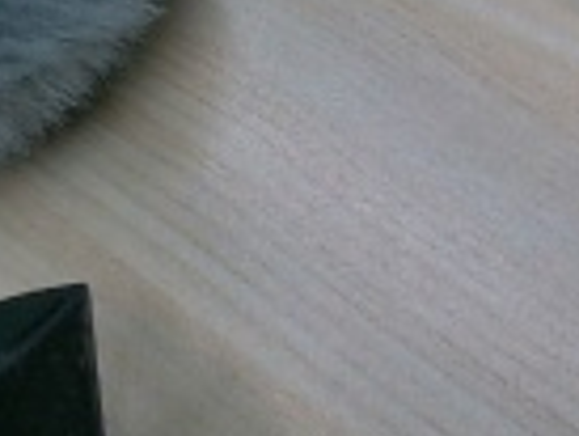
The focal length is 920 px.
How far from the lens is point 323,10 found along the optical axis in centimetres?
12.8

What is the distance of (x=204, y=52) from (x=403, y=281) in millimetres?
43

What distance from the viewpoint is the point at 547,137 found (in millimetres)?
113

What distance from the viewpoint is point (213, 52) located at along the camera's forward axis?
0.419 feet

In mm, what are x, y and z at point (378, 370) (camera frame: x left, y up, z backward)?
(-10, -17, -102)

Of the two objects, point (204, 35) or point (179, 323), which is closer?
point (179, 323)

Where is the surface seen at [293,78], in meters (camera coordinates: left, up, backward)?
(-0.001, 0.018, -0.123)

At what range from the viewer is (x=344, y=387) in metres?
0.102

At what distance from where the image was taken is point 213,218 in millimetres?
115

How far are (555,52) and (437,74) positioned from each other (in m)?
0.016

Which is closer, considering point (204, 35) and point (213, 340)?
point (213, 340)

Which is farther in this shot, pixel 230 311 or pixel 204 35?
pixel 204 35

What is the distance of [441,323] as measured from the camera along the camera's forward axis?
104mm

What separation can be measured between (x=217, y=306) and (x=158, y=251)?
11 mm

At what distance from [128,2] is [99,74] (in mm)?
11

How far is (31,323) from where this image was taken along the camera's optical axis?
7.8cm

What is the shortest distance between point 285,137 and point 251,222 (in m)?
0.013

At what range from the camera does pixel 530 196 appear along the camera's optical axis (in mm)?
110

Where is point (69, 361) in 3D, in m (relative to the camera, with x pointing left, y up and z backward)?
(0.018, -0.012, -0.081)

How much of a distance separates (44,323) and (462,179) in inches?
2.16

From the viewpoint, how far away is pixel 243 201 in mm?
116
